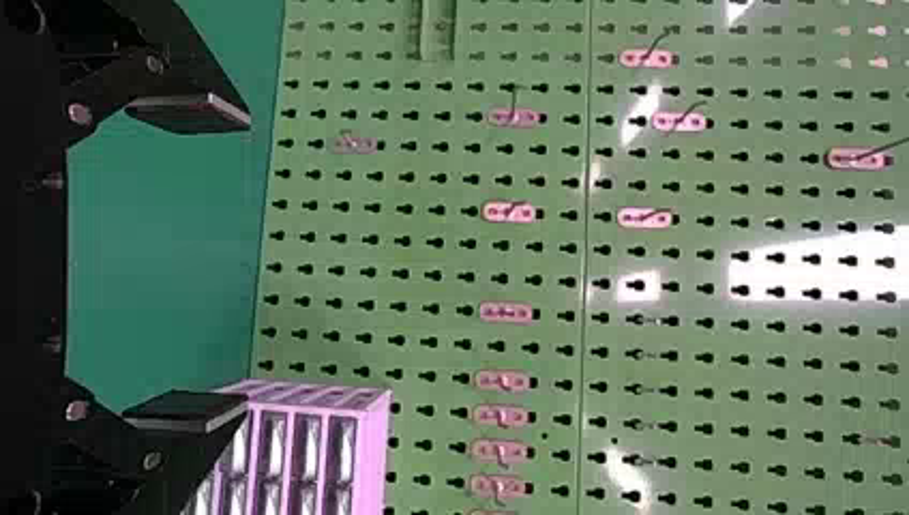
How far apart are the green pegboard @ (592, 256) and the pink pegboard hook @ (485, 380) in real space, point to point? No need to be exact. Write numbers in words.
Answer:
Two hundred forty-three millimetres.
